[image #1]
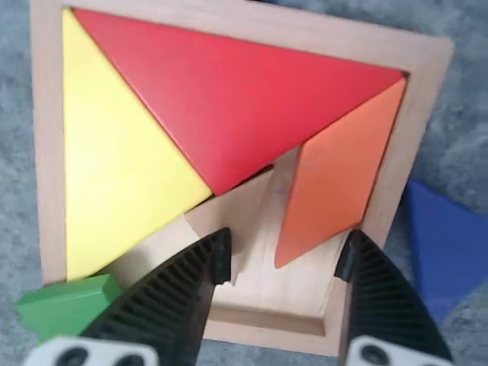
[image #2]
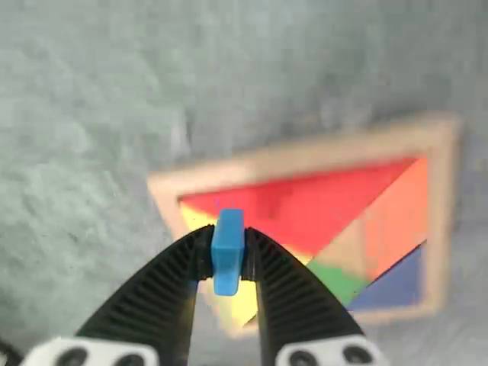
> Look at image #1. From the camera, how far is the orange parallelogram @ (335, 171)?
The depth is 11.9 cm.
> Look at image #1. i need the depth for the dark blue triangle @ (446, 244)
Estimated at 12.6 cm.
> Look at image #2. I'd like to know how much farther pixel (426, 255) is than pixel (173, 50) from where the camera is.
4.8 cm more distance.
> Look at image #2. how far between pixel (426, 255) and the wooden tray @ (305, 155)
Just about 8.9 cm.
